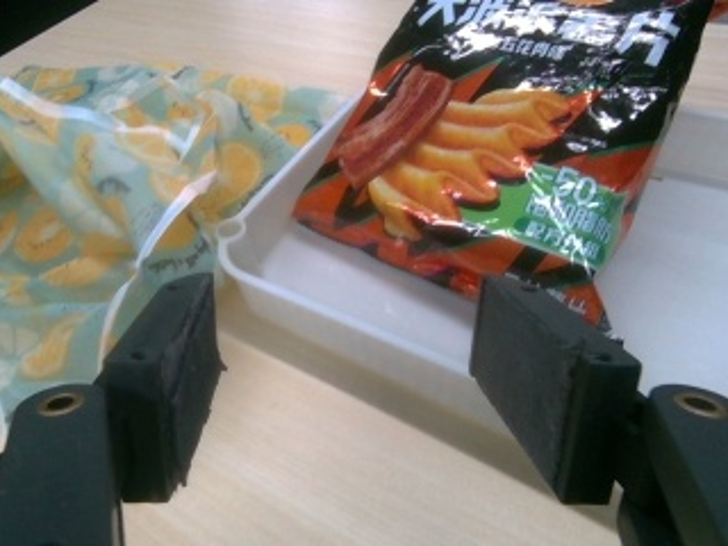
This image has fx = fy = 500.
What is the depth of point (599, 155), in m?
0.20
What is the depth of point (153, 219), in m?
0.22
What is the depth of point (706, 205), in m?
0.27
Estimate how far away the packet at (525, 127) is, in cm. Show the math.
Actual size ≈ 13.2 cm
Edge pixels: (373, 79), (649, 167)
Apparent size = √((649 - 373)² + (167 - 79)²) = 290 px
Distance = focal length × actual size / apparent size = 500 × 13.2 / 290 = 22.8 cm
